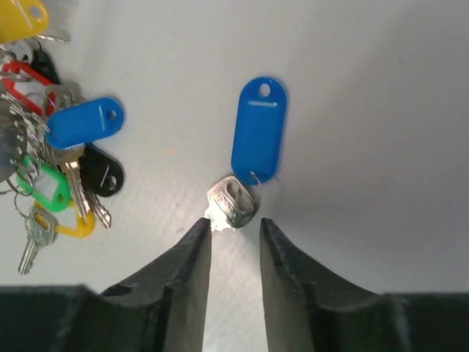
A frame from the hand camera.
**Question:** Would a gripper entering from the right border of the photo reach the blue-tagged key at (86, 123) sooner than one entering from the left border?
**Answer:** no

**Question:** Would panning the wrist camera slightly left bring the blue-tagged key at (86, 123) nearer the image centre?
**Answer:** yes

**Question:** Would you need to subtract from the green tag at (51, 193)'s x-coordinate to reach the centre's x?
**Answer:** no

